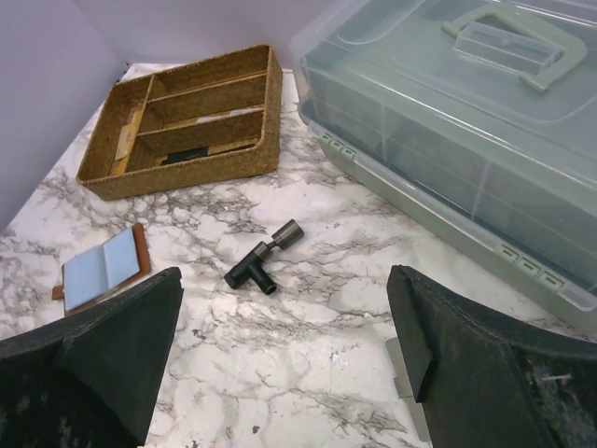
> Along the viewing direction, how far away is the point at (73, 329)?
It's roughly 85 millimetres from the lens.
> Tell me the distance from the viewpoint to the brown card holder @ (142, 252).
Estimated at 586 millimetres.
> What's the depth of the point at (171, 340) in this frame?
The point at (171, 340) sits about 138 millimetres away.
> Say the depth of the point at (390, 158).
About 395 millimetres.
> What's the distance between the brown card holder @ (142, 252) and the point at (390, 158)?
Around 417 millimetres.
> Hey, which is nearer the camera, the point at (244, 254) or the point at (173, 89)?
The point at (244, 254) is closer to the camera.
